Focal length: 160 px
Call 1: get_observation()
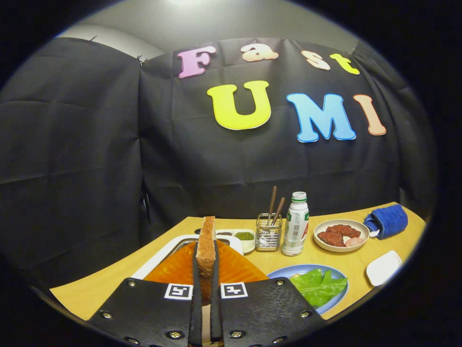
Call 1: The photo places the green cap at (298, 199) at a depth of 13.7 inches.
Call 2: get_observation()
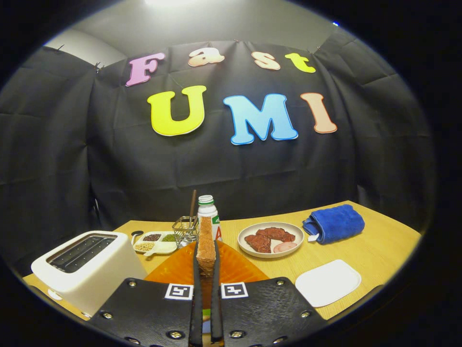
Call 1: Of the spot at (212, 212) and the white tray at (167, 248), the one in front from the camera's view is the white tray at (167, 248).
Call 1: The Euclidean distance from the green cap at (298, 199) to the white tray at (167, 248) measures 12.2 inches.
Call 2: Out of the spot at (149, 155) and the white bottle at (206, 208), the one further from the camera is the spot at (149, 155).
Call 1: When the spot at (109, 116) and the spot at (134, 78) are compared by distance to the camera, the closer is the spot at (109, 116).
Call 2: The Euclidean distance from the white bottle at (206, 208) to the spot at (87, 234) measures 11.4 inches.
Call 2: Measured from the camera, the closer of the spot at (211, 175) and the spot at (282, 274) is the spot at (282, 274).
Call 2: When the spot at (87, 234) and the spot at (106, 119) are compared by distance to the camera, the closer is the spot at (87, 234).
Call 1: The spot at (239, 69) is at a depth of 26.6 inches.
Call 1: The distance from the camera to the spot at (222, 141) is 27.3 inches.
